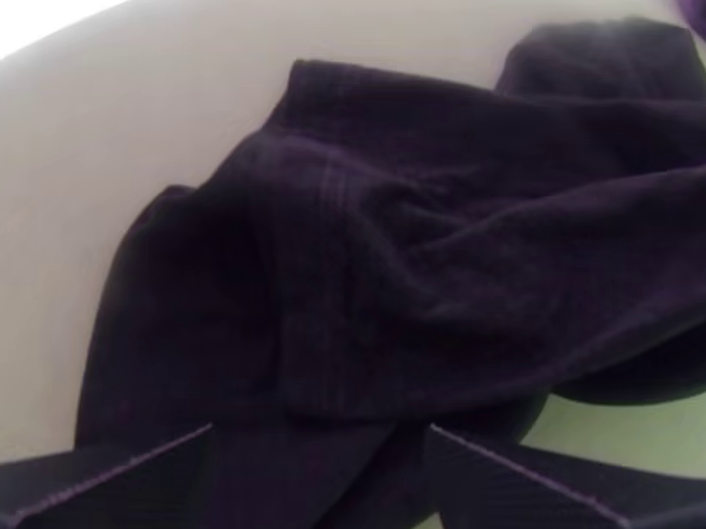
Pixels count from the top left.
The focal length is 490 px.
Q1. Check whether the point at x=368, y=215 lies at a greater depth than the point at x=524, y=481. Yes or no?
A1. Yes

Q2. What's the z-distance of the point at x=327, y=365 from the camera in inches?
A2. About 6.5 inches

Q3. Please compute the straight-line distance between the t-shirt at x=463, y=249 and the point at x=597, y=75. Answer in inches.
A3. About 5.8 inches

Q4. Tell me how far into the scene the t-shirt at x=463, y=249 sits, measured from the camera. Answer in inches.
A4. About 6.9 inches

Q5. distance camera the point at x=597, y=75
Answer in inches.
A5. About 9.0 inches

